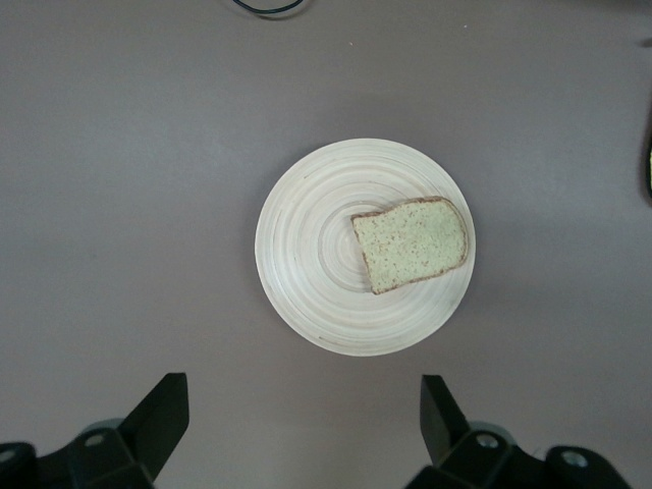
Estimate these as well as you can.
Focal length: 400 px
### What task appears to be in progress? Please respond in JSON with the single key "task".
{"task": "picking up a slice of bread from a plate or placing it there"}

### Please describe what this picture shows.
A slice of bread rests on a round, pale plate on a plain grey surface, with the two black fingers of a gripper visible at the bottom edge.

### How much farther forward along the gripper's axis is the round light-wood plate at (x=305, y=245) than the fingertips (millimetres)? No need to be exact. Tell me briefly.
408 millimeters along the approach axis.

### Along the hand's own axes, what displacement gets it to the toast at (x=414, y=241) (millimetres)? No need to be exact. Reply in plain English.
125 millimeters right, 39 millimeters up and 380 millimeters forward from the fingertips.

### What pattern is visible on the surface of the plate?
Concentric rings

